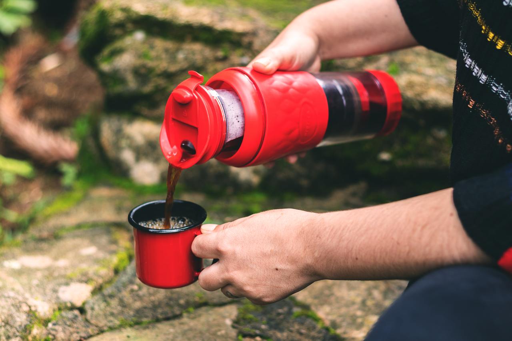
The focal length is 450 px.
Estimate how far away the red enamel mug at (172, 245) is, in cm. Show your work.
Edge pixels: (164, 200), (164, 289)
Real size ≈ 22.1 cm
Size in pixels = 289 - 200 = 89 px
Depth = focal length * real size / size in pixels = 450 * 22.1 / 89 = 111.7 cm
